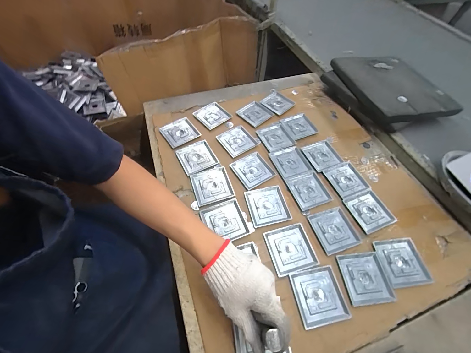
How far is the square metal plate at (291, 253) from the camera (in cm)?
43.0
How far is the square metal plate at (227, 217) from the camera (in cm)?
45.4
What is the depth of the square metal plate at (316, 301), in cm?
38.6
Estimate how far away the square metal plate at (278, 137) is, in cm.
60.1
